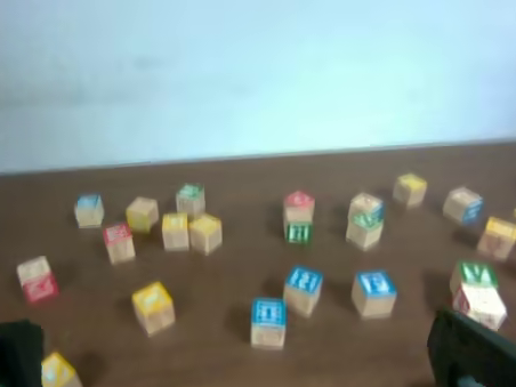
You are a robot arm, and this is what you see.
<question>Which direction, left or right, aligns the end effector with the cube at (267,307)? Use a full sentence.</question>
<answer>The side of the gripper that the cube at (267,307) is on is the right.</answer>
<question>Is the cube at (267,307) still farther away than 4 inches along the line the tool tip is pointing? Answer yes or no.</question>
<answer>Yes.</answer>
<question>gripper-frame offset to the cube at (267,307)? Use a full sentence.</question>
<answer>You'd move 1.6 inches to the right, 6.4 inches down and 7.7 inches forward.</answer>
